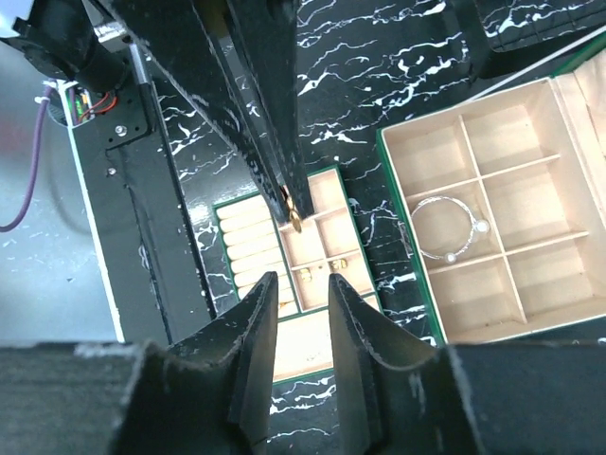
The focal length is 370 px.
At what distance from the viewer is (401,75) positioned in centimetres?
43.2

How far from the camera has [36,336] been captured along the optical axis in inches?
19.18

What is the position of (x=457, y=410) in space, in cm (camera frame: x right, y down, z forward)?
(1.3, 1.6, 3.3)

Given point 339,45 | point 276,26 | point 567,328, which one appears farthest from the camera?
point 339,45

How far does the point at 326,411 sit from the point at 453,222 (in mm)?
254

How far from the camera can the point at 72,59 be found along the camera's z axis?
0.396 metres

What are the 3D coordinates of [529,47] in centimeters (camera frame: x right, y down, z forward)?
(21.2, -17.4, 34.8)

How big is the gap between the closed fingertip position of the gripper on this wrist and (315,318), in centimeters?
28.4

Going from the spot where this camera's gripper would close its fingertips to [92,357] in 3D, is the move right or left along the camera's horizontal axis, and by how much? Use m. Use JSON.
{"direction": "left", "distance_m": 0.018}

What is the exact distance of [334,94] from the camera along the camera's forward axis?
44.4 centimetres

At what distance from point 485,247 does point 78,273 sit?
500 mm

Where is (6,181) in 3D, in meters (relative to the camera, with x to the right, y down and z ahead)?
(-0.424, -0.070, 0.517)

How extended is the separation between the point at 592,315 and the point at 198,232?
417 millimetres

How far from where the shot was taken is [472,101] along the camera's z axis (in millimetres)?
356

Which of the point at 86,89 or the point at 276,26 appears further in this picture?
the point at 86,89

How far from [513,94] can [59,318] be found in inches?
23.54

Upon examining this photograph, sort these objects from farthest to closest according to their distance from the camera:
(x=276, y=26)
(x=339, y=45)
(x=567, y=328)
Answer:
(x=339, y=45)
(x=567, y=328)
(x=276, y=26)

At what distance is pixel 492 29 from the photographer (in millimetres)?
418

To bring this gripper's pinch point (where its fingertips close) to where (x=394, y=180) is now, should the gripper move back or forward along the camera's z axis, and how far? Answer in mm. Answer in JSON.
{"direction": "forward", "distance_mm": 217}

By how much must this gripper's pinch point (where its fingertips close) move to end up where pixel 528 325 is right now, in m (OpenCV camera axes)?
(0.213, 0.070, 0.200)

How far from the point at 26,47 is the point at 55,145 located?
0.166 m

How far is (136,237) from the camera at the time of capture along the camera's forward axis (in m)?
0.470

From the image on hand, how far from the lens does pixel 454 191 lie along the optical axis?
1.315 ft

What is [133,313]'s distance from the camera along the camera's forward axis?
1.516ft

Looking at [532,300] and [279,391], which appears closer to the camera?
[532,300]

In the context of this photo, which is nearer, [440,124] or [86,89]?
[440,124]

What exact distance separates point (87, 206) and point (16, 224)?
0.358 ft
